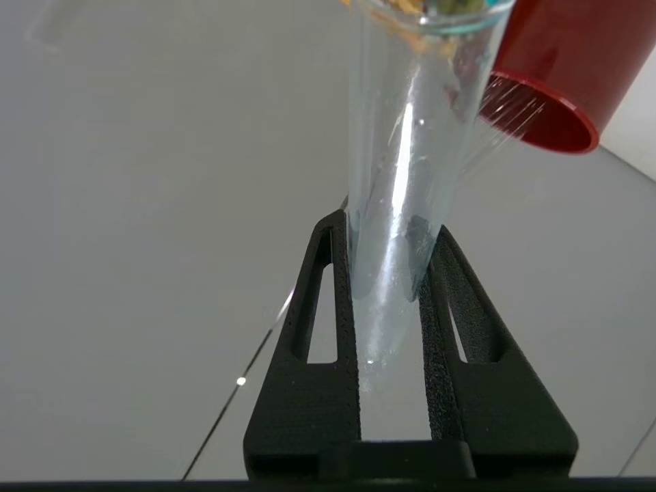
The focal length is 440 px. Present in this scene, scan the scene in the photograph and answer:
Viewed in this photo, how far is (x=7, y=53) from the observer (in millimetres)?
415

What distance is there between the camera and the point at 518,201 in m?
0.440

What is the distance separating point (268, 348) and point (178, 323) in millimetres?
95

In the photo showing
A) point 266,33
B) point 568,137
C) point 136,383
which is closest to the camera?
point 568,137

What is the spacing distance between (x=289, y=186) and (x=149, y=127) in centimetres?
14.4

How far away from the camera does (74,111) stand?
1.389 feet

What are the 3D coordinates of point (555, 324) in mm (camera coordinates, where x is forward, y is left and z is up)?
(461, -243, -84)

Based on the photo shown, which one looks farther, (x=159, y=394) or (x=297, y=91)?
(x=159, y=394)

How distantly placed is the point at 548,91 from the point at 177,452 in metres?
0.481

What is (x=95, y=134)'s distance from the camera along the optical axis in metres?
0.427

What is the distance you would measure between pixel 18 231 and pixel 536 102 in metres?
0.471

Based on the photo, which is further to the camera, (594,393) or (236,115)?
(594,393)

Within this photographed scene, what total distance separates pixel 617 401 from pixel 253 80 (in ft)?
1.684

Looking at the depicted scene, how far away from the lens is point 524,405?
0.232 ft

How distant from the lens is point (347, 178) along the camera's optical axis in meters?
0.435

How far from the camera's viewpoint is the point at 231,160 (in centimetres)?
43.1

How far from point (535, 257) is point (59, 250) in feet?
1.579

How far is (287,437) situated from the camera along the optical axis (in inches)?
2.71

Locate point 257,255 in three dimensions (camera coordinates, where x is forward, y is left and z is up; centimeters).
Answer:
(44.7, 7.0, -0.9)

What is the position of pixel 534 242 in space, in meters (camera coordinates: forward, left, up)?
(0.447, -0.214, 0.003)

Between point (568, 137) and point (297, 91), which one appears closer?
point (568, 137)

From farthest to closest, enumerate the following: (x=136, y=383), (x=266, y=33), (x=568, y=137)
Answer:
1. (x=136, y=383)
2. (x=266, y=33)
3. (x=568, y=137)

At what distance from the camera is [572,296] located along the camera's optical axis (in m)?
0.457
